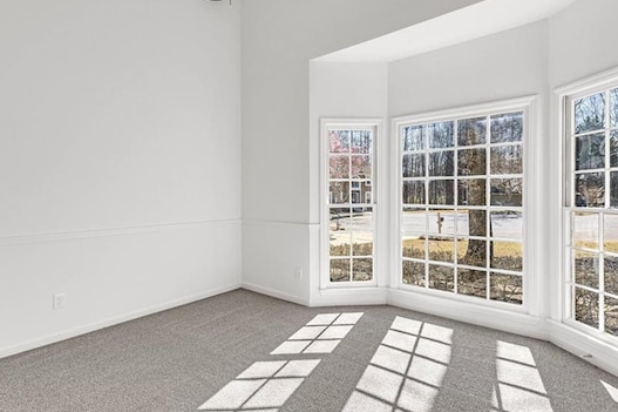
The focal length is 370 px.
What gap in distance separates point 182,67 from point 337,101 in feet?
5.72

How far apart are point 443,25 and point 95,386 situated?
379cm

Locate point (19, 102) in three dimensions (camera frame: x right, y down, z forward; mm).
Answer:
(-2294, -818, 2828)

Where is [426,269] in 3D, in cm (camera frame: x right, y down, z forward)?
(123, 66, 389)

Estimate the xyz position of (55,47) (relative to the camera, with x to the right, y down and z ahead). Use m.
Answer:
(-2.14, -1.33, 3.00)

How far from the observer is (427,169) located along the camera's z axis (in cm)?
385

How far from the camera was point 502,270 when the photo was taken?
346cm

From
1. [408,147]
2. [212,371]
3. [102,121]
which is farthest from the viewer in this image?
[408,147]

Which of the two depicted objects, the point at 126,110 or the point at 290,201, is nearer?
the point at 126,110

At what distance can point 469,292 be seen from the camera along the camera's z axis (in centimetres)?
365

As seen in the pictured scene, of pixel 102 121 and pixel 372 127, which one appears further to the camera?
pixel 372 127

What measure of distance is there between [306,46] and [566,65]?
93.5 inches

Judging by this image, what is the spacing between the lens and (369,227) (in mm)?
4129

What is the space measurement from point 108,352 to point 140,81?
98.6 inches

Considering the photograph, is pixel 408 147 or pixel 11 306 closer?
pixel 11 306

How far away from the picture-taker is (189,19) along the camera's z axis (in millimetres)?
3986

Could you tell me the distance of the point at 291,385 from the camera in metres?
2.44

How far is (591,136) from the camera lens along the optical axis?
2842 mm

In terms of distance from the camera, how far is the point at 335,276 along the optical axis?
4156 millimetres

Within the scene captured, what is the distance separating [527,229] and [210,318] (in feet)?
10.1

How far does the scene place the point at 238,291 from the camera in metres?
4.57

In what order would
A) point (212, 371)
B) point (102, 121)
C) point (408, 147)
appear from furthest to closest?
point (408, 147)
point (102, 121)
point (212, 371)

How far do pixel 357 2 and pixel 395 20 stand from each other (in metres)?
0.50
